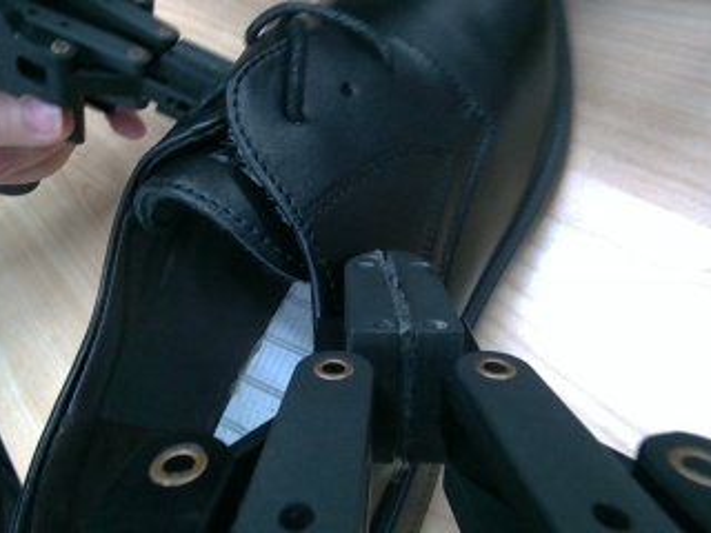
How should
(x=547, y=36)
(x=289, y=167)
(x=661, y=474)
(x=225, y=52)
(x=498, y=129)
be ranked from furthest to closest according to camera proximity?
(x=225, y=52) → (x=547, y=36) → (x=498, y=129) → (x=289, y=167) → (x=661, y=474)

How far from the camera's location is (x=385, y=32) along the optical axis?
125 millimetres

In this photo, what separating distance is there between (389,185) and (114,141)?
24.1cm

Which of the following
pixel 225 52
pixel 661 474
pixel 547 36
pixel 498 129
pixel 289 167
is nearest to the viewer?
pixel 661 474

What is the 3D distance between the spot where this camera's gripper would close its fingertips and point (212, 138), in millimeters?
57

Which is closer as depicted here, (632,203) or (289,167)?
(289,167)

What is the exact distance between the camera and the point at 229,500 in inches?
2.14

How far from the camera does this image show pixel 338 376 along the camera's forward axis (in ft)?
0.23

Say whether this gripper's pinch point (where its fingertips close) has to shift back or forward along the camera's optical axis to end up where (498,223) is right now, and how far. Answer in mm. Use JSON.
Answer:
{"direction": "forward", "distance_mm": 54}

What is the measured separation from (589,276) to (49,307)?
273mm

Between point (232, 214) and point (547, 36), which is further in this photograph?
point (547, 36)

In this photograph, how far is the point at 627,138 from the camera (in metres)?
0.17

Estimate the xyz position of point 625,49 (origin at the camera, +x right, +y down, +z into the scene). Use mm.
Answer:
(101, -81, 181)

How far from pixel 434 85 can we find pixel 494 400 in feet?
0.31

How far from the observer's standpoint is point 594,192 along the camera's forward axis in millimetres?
168

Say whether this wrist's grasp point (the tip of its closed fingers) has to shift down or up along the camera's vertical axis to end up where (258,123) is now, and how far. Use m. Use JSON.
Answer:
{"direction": "up", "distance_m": 0.037}

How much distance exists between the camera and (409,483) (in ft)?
0.39

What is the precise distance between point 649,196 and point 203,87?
156 millimetres

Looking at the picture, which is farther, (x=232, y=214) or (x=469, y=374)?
(x=232, y=214)

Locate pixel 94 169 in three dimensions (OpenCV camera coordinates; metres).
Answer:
(-0.162, -0.060, 0.295)

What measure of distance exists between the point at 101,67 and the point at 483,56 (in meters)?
0.12

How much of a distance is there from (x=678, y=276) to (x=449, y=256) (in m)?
0.07

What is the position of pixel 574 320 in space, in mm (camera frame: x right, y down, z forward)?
(71, 18, 157)

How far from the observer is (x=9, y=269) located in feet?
0.97

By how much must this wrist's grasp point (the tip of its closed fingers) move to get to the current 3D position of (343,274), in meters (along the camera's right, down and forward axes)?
(-0.009, -0.005, 0.002)

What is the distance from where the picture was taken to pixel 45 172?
0.699ft

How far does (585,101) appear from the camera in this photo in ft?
0.59
